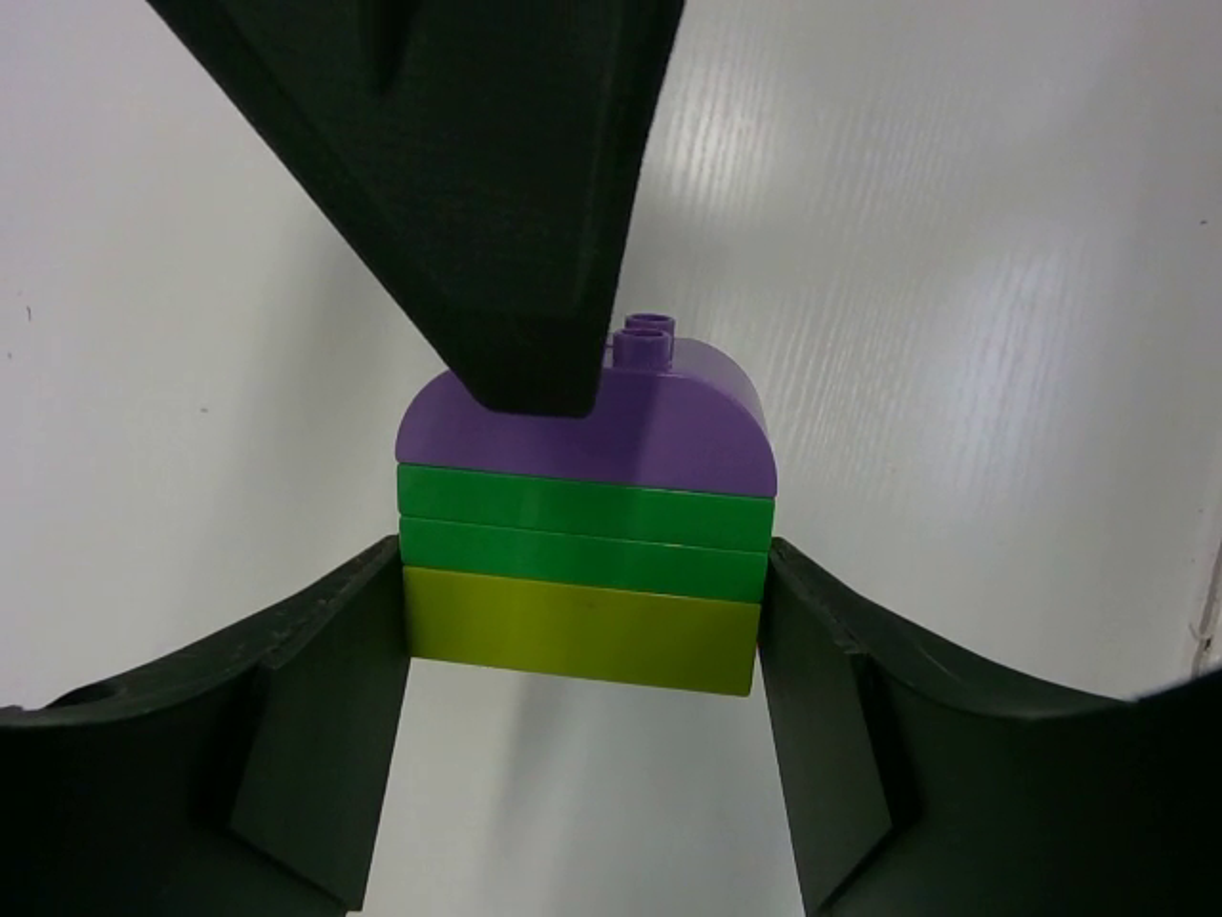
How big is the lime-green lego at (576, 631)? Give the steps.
Physical span: about 6.2 cm
Opposite edges: (406, 613), (754, 650)
Apparent span = sqrt((754 - 406)^2 + (650 - 613)^2) = 350 px
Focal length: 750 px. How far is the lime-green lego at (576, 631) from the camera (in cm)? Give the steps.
Distance = focal length * physical span / apparent span = 750 * 6.2 / 350 = 13.3 cm
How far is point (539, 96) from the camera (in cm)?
6.5
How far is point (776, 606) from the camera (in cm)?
12.2
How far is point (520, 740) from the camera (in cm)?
29.7
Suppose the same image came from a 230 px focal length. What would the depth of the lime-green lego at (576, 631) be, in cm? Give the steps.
Distance = focal length * physical span / apparent span = 230 * 6.2 / 350 = 4.1 cm
